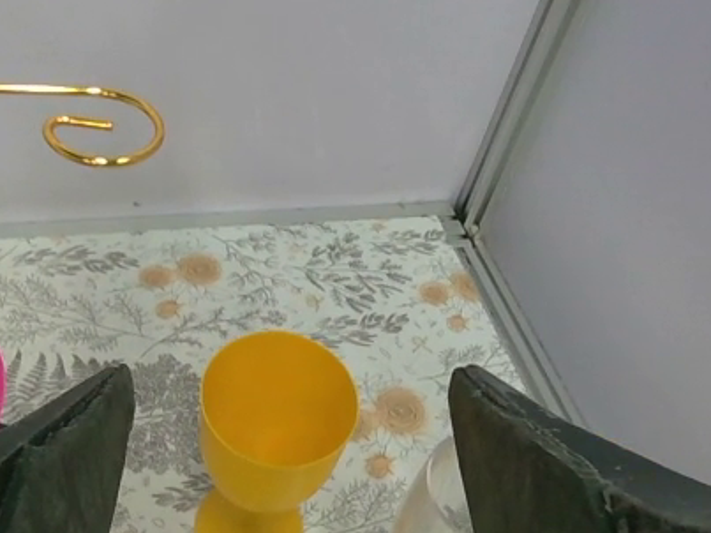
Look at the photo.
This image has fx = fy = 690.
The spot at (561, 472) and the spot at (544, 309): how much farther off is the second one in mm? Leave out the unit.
604
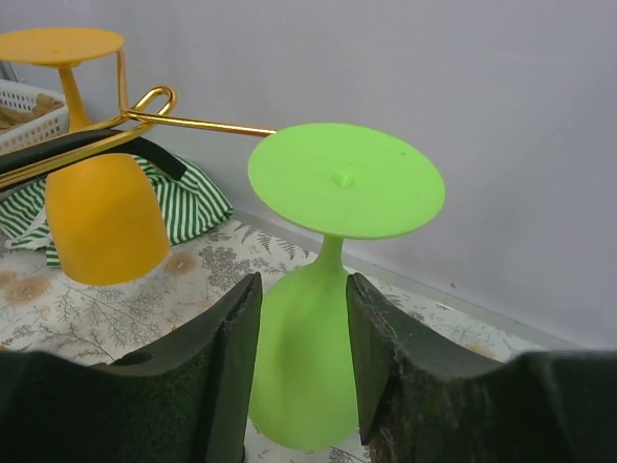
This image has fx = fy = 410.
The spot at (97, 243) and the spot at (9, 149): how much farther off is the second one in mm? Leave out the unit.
258
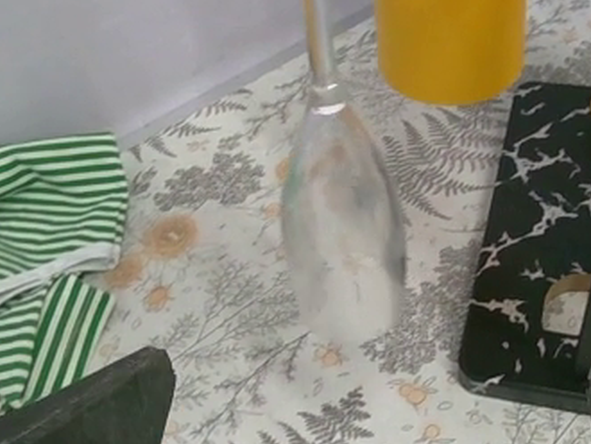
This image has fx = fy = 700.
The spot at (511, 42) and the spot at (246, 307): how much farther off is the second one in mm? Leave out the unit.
119
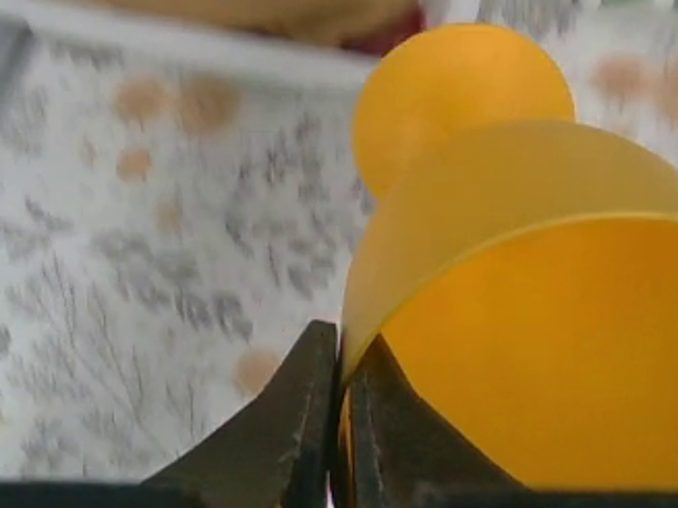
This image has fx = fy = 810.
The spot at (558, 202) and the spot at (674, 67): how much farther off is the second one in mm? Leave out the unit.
344
